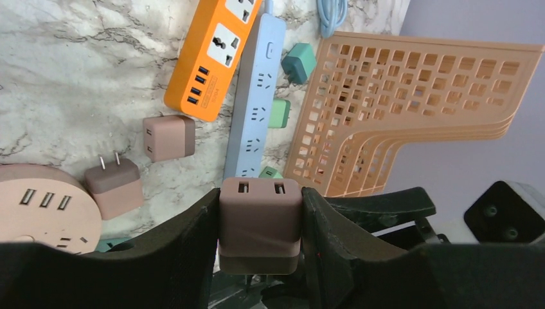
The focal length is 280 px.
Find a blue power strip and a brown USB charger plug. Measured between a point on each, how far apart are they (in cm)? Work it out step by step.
Blue power strip: pixel (257, 103), depth ≈ 35.0 cm
Brown USB charger plug: pixel (260, 219), depth ≈ 13.0 cm
Difference in the image plane ≈ 9.8 cm
Depth difference = 35.0 − 13.0 = 22.0 cm
Distance = √(difference in the image plane² + depth difference²) = √(9.8² + 22.0²) = 24.1 cm
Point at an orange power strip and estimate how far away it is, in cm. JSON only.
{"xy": [214, 54], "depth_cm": 27.8}
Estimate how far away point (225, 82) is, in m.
0.298
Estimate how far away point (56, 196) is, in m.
0.215
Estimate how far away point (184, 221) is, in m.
0.095
